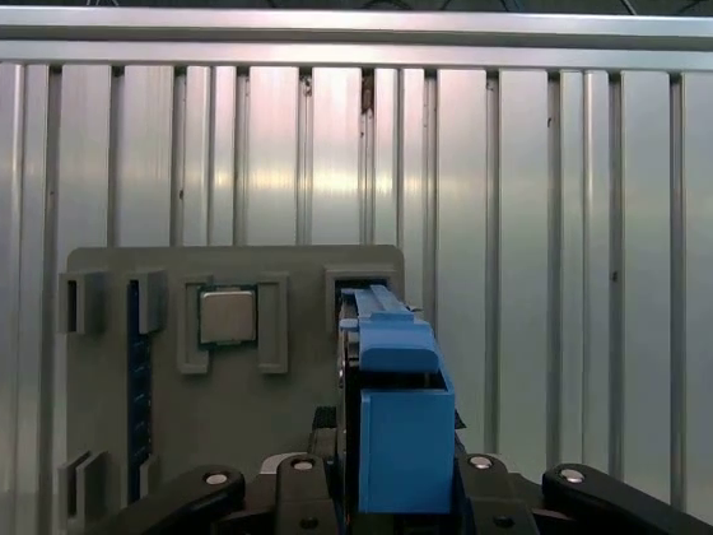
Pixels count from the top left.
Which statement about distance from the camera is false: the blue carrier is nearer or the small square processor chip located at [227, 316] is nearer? the small square processor chip is nearer
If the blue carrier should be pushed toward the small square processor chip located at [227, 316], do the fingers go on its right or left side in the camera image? right
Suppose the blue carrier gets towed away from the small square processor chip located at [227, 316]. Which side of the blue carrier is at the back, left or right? left
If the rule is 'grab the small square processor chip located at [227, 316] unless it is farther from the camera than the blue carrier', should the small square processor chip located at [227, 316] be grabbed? no
